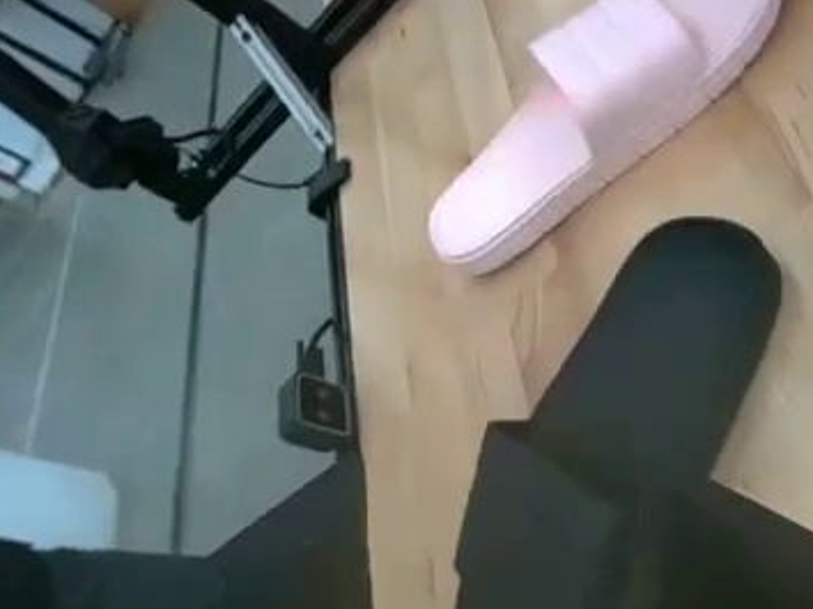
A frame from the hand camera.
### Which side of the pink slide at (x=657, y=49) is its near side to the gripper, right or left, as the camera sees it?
Left.

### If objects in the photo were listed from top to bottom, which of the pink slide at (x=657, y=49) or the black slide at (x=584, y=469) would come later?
The black slide.

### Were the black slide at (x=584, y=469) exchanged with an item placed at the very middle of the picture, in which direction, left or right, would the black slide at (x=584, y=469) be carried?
Left.

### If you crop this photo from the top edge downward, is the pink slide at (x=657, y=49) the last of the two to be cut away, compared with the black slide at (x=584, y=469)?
No.

